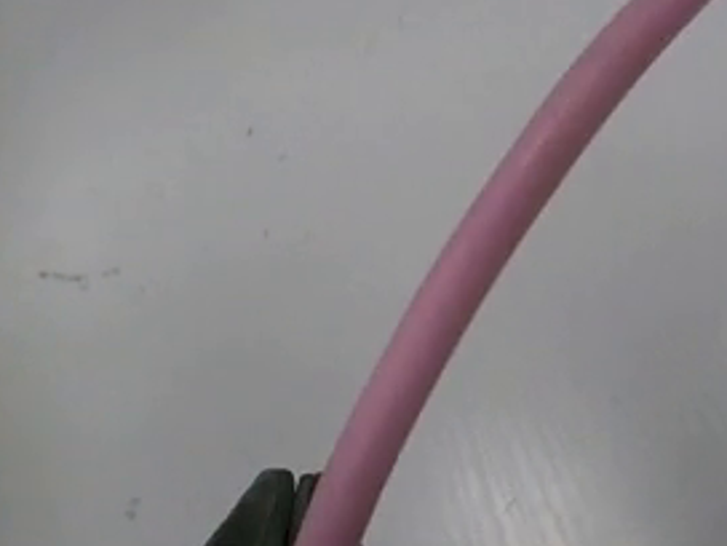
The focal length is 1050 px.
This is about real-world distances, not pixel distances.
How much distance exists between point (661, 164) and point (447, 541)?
7.00 inches

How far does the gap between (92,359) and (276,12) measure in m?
0.210

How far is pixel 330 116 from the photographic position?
48.6 centimetres

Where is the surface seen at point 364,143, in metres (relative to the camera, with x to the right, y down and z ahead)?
(0.000, -0.056, 0.471)

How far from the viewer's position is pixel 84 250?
1.552ft

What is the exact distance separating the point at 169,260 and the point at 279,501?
337 millimetres

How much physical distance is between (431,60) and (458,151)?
0.059m

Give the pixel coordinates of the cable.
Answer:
[527, 183]

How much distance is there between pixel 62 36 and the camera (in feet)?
1.878

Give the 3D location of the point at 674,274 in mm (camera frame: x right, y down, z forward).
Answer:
(115, 1, 392)

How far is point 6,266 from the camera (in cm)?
47.9

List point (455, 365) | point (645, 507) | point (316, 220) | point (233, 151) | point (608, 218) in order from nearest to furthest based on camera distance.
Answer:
point (645, 507)
point (455, 365)
point (608, 218)
point (316, 220)
point (233, 151)

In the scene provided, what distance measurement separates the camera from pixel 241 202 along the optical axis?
0.467 meters

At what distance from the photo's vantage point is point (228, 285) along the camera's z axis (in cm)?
44.0

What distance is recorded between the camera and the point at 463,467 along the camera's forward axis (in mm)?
364

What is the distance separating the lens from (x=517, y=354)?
387mm

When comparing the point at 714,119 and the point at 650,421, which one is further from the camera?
the point at 714,119

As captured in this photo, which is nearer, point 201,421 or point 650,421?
point 650,421
